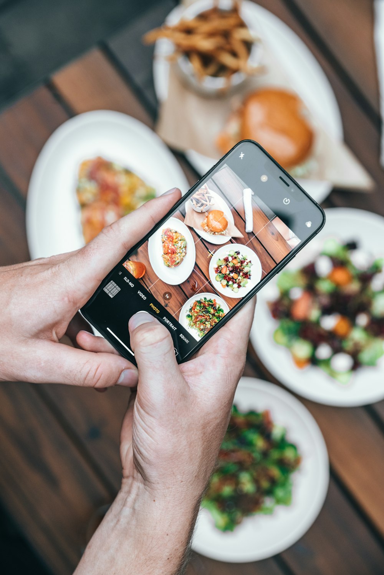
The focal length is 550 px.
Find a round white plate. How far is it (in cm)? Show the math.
Pixel: (304, 484)
Edge pixels: (249, 560), (298, 401)
Size in pixels = √((298 − 249)² + (560 − 401)²) = 166 px
Real size ≈ 22.6 cm
Distance = focal length × real size / size in pixels = 550 × 22.6 / 166 = 74.9 cm
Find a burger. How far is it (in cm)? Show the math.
Pixel: (273, 128)
Edge pixels: (236, 111), (312, 145)
Size in pixels = √((312 − 236)² + (145 − 111)²) = 83 px
Real size ≈ 11.2 cm
Distance = focal length × real size / size in pixels = 550 × 11.2 / 83 = 74.2 cm
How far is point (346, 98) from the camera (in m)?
0.777
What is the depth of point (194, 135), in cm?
76.2
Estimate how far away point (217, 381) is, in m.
0.565
